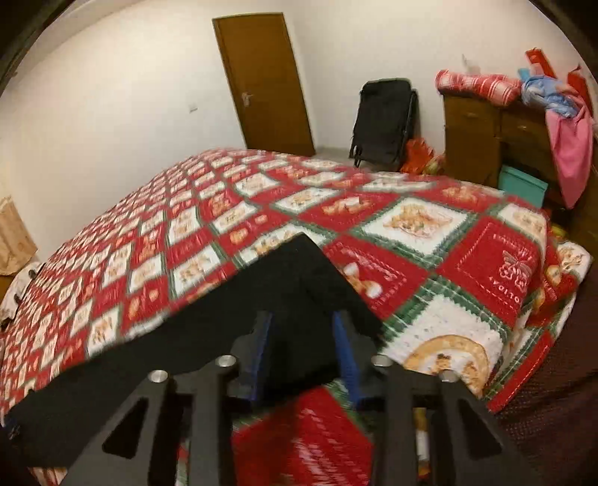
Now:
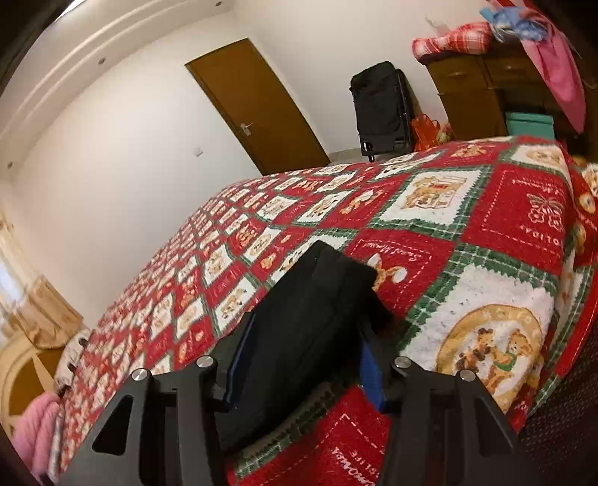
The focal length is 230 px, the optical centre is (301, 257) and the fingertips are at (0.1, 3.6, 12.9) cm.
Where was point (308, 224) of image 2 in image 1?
[286, 211]
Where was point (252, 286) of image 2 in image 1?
[217, 257]
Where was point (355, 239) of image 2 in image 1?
[333, 240]
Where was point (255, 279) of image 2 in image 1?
[222, 251]
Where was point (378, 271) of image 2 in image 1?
[353, 281]
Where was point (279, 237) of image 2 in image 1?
[253, 215]
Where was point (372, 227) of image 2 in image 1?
[353, 234]
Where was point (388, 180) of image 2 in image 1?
[376, 193]
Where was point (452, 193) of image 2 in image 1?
[436, 227]
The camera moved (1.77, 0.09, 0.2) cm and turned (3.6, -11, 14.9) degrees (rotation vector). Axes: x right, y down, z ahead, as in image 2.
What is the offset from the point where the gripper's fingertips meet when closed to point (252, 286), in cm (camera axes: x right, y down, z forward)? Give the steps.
Same point in image 1: (217, 257)
Lens distortion: too large to triangulate
Depth by eye ≈ 29.8 cm
Right of the camera ≈ -6.5 cm
Down from the camera ≈ 3.9 cm
From the fingertips = (right, down, depth) − fingertips = (-6.5, 3.9, 29.8) − (0.1, 3.6, 12.9) = (-6.6, 0.3, 16.9) cm
Would closing now pinch that exact spot? no
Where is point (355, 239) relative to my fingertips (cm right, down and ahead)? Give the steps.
Same point in image 1: (333, 240)
Lens distortion: small
With the camera's turn undone = (333, 240) rotated by (-3.6, 11, -14.9) degrees = (375, 240)
Parallax in x = 375 − 355 = 20 px
Pixels from centre = 375 − 301 = 74 px
Depth = (focal length × move right − pixels from centre × move ahead) / parallax = (230 × 1.77 − 74 × 0.2) / 20 = (407.1 − 14.8) / 20 = 392.3 / 20 = 19.6 cm
Right of the camera = (x − centre x) × depth / focal length = (355 − 301) × 19.6 / 230 = 4.6 cm
Down from the camera = (y − centre y) × depth / focal length = (239 − 257) × 19.6 / 230 = -1.5 cm
From the fingertips = (right, down, depth) − fingertips = (4.6, -1.5, 19.6) − (0.1, 3.6, 12.9) = (4.5, -5.1, 6.7) cm
Would closing now pinch that exact spot? no
